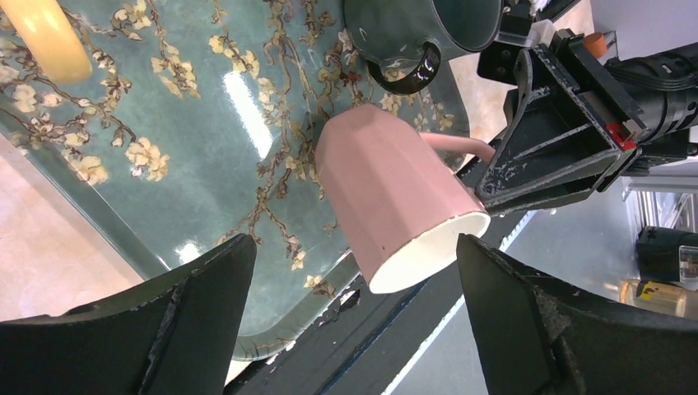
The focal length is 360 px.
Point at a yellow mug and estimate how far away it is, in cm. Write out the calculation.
Location: (37, 16)
Opposite edges: (29, 49), (68, 22)
Span in the image = √((68 − 29)² + (49 − 22)²) = 47 px
Real span ≈ 1.4 cm
Depth = focal length × real span ÷ span in the image = 360 × 1.4 ÷ 47 = 10.7 cm
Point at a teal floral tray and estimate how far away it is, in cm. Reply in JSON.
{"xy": [170, 144], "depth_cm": 21.4}
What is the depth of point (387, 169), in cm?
20.4
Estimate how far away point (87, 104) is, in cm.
18.9
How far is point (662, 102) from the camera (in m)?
0.224
